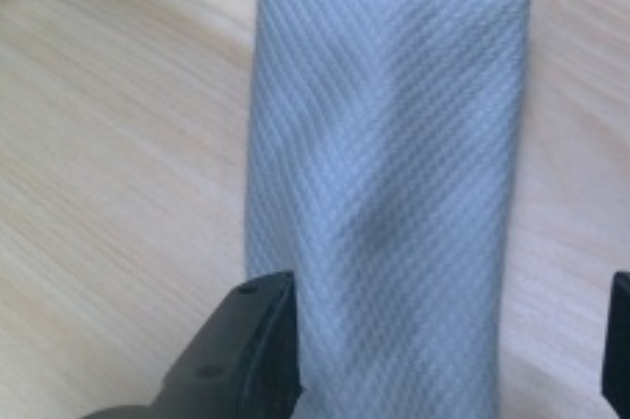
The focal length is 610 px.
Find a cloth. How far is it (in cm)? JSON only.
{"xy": [389, 65], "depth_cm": 14.9}
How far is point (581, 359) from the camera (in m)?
0.143
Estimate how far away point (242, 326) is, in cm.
8.1
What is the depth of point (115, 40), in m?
0.176
